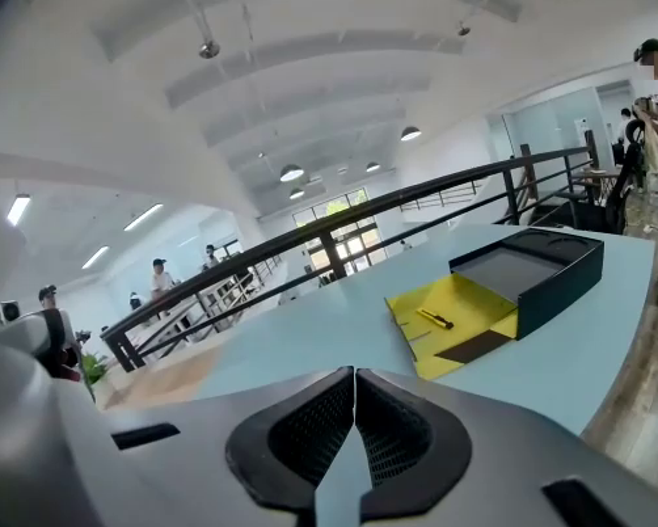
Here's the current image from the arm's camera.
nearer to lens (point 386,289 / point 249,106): Point 386,289
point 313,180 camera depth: 591 cm
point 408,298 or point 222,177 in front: Point 408,298
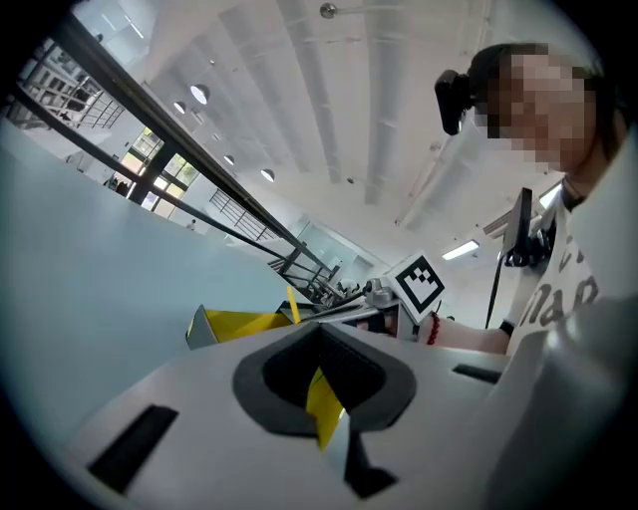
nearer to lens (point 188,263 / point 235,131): Point 188,263
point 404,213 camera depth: 373 cm
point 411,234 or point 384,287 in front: Point 384,287
